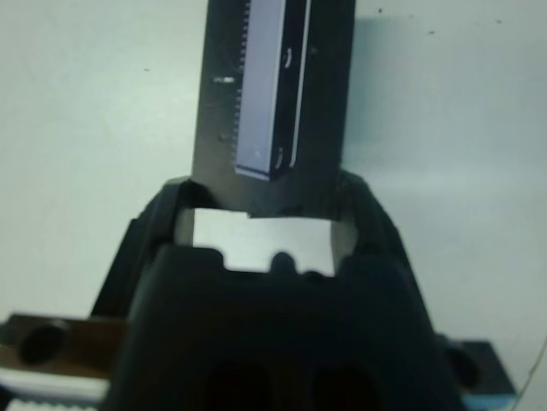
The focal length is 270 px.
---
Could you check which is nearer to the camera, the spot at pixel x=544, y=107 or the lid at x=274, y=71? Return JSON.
{"result": "lid at x=274, y=71"}
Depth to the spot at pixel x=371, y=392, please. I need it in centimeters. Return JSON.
{"result_cm": 4.1}
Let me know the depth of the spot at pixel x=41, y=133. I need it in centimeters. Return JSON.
{"result_cm": 19.5}
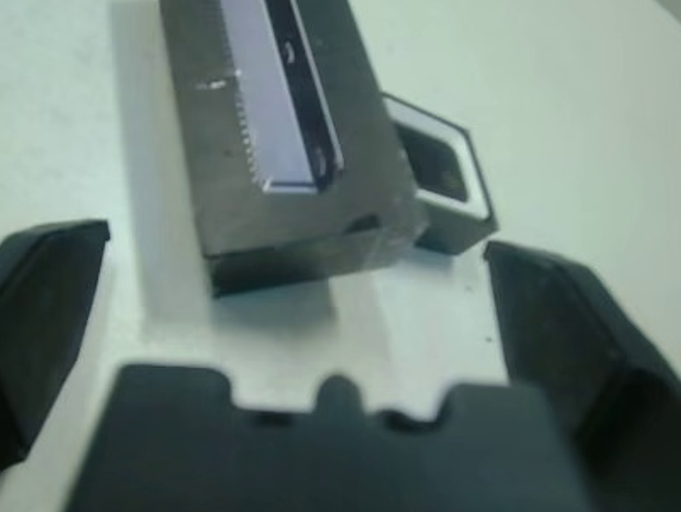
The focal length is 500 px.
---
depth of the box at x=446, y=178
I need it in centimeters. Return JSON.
{"result_cm": 18.4}
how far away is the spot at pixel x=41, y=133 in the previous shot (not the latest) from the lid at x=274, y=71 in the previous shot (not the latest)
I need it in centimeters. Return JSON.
{"result_cm": 20.3}
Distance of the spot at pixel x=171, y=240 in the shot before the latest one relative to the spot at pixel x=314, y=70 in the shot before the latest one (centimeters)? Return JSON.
{"result_cm": 7.6}
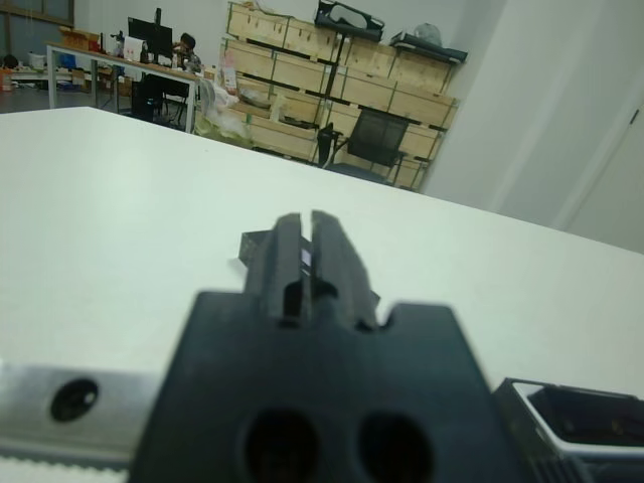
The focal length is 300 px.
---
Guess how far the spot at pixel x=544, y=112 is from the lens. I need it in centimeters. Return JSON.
{"result_cm": 231.9}
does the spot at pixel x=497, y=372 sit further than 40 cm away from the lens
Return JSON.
{"result": false}
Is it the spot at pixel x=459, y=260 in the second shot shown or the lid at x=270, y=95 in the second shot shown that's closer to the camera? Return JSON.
{"result": "lid at x=270, y=95 in the second shot shown"}
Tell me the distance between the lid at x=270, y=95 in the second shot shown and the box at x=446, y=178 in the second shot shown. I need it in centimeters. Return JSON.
{"result_cm": 7.7}
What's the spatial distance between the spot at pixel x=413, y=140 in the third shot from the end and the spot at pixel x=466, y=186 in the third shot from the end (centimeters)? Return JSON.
{"result_cm": 4.3}
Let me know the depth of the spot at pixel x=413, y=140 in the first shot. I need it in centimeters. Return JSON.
{"result_cm": 16.8}
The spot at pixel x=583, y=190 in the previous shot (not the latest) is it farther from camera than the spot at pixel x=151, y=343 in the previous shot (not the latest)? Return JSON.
{"result": true}
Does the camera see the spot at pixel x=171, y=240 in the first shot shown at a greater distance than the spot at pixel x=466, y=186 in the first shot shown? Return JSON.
{"result": false}
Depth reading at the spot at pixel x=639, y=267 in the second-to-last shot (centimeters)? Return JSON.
{"result_cm": 30.2}
